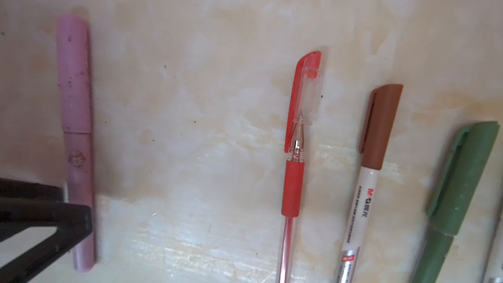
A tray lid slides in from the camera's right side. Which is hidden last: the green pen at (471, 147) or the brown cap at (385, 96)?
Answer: the brown cap
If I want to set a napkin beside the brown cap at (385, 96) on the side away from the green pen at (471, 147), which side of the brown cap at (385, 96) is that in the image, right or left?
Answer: left
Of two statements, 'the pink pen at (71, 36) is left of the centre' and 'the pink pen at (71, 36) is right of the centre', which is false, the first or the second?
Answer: the second
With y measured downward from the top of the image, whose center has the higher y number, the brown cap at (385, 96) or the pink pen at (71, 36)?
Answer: the brown cap
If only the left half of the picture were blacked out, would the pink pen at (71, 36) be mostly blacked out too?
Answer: yes
